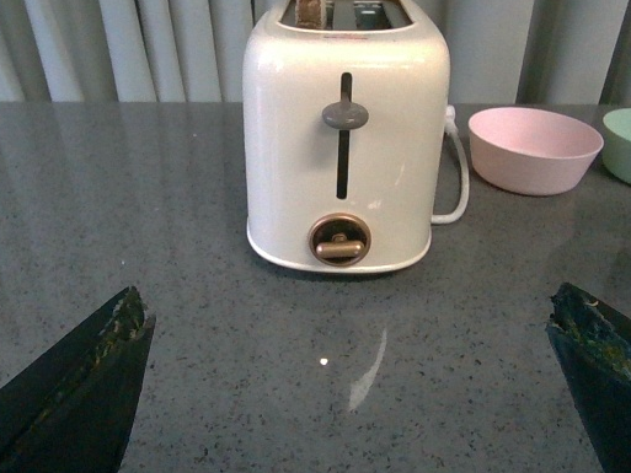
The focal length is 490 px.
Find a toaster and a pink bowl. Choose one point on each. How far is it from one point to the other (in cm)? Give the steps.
Toaster: at (343, 101), depth ≈ 26.4 cm
Pink bowl: at (535, 139), depth ≈ 50.0 cm
Offset in the image plane ≈ 21.9 cm
Depth offset = 50.0 - 26.4 = 23.6 cm
Straight-line distance = sqrt(offset in the image plane^2 + depth offset^2) = sqrt(21.9^2 + 23.6^2) = 32.2 cm
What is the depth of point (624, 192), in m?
0.446
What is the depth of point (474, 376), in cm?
27.2
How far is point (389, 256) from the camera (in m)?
0.319
